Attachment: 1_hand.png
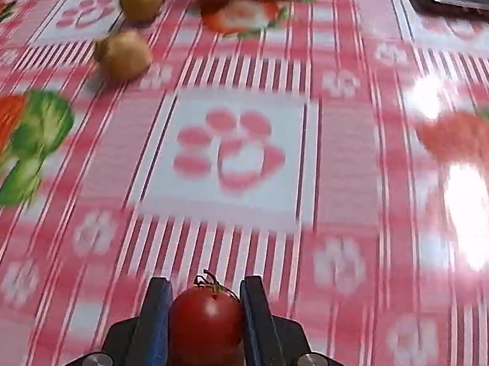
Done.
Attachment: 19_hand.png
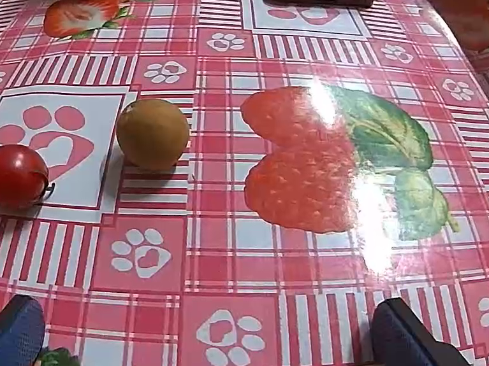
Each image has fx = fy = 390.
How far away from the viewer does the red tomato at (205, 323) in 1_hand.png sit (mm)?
103
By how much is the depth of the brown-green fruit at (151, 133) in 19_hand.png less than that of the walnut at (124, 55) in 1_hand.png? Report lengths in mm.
59
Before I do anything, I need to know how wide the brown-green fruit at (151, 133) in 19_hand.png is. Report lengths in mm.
26
